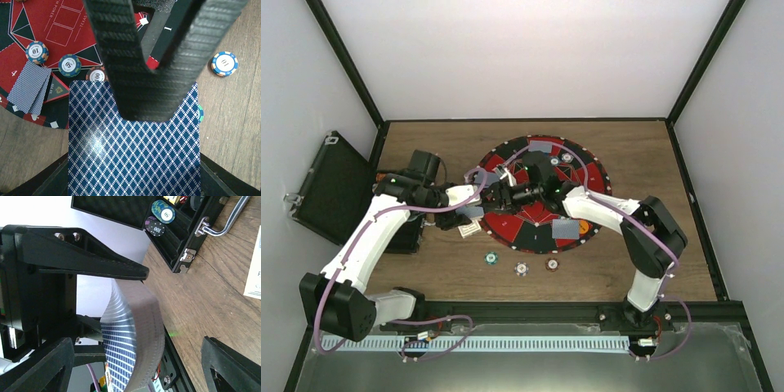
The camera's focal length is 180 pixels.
Determine the lateral and vertical displacement of the end effector required to align it with the bowed deck at (135, 333) in the gripper frame. Answer in millimetres. No need to be exact.
=> left 1, up 14
